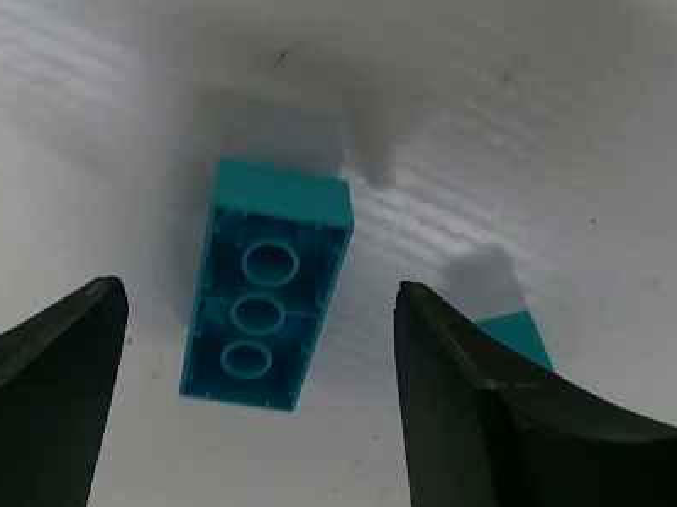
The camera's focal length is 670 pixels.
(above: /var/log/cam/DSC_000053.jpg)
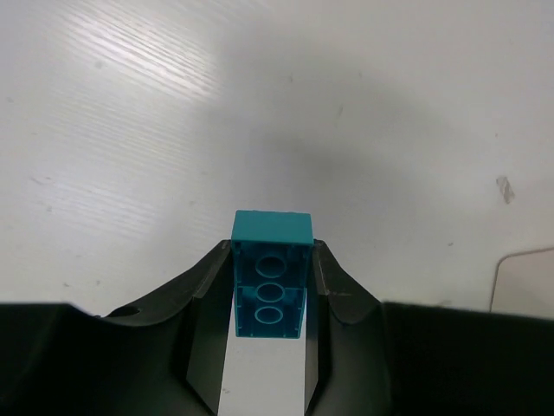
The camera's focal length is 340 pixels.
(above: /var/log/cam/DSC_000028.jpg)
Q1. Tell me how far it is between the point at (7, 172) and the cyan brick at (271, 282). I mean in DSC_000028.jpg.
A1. Best guess: 23.0 centimetres.

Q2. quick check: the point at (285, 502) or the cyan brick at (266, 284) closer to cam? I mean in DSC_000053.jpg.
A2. The cyan brick at (266, 284) is nearer the lens.

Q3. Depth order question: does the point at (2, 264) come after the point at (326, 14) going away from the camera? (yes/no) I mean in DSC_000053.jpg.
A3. Yes

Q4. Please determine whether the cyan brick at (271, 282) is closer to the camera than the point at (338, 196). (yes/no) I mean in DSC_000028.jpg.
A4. Yes

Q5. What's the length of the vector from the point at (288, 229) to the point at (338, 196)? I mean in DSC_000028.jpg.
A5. About 15.4 centimetres, straight-line.

